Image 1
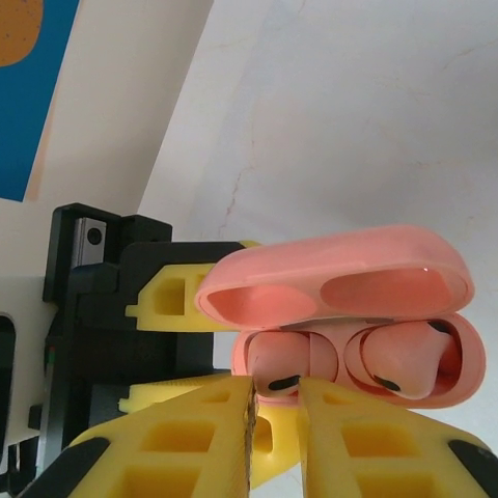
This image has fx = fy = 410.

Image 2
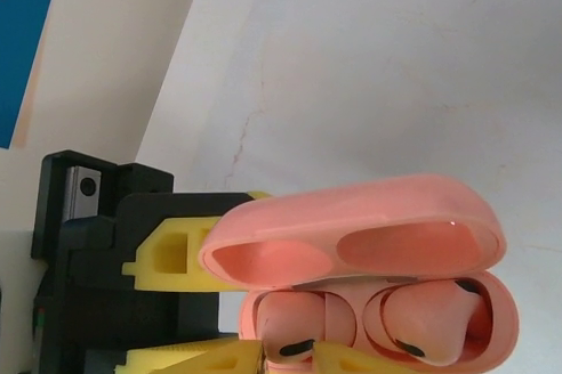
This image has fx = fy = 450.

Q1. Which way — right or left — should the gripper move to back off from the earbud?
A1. Left

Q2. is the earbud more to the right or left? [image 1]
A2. Right

